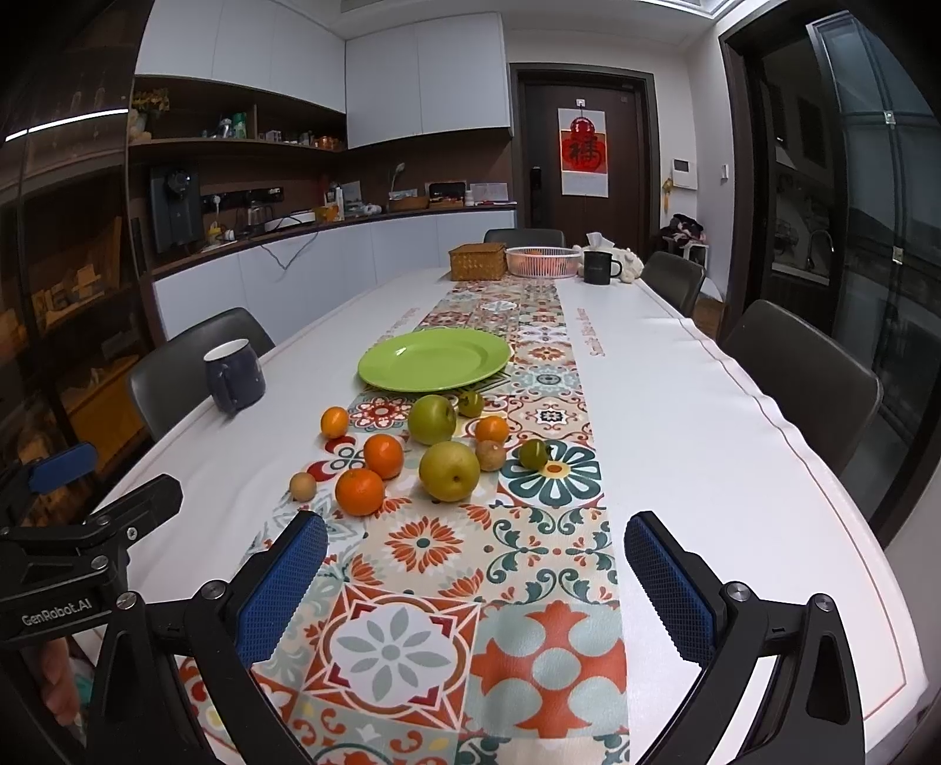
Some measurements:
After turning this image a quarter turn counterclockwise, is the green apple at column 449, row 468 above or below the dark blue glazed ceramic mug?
above
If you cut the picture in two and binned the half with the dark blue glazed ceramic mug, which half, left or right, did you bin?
left
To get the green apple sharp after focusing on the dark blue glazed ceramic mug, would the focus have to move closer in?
yes
